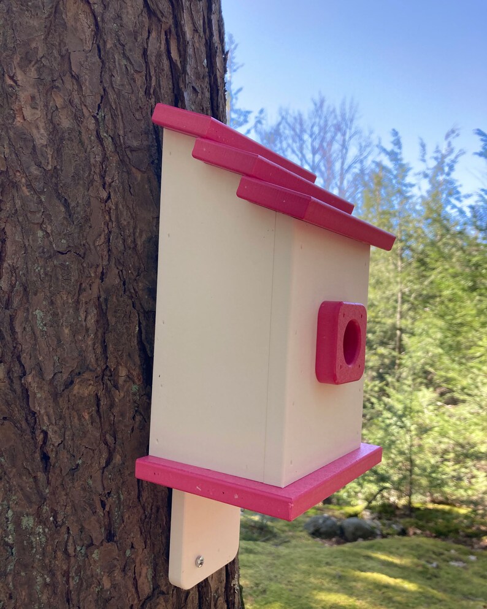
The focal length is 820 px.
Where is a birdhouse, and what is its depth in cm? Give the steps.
Pixel: (253, 340)
Endpoints: (227, 560), (253, 141)
Apparent size = sqrt((253 - 227)^2 + (560 - 141)^2) = 420 px
Physical size: about 33.5 cm
Depth = focal length * physical size / apparent size = 820 * 33.5 / 420 = 65.4 cm
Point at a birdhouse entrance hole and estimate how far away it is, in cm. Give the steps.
Pixel: (351, 342)
Endpoints: (349, 365), (353, 319)
Apparent size = sqrt((353 - 349)^2 + (365 - 319)^2) = 46 px
Physical size: about 4.0 cm
Depth = focal length * physical size / apparent size = 820 * 4.0 / 46 = 71.3 cm
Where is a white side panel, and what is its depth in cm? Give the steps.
Pixel: (210, 319)
Endpoints: (191, 137), (215, 468)
Apparent size = sqrt((215 - 191)^2 + (468 - 137)^2) = 332 px
Physical size: about 26.5 cm
Depth = focal length * physical size / apparent size = 820 * 26.5 / 332 = 65.5 cm
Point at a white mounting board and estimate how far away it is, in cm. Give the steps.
Pixel: (200, 537)
Endpoints: (186, 589), (211, 499)
Apparent size = sqrt((211 - 186)^2 + (589 - 499)^2) = 93 px
Physical size: about 8.1 cm
Depth = focal length * physical size / apparent size = 820 * 8.1 / 93 = 71.4 cm
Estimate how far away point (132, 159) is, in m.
0.69
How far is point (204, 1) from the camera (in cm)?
76.8
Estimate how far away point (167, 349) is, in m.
0.67
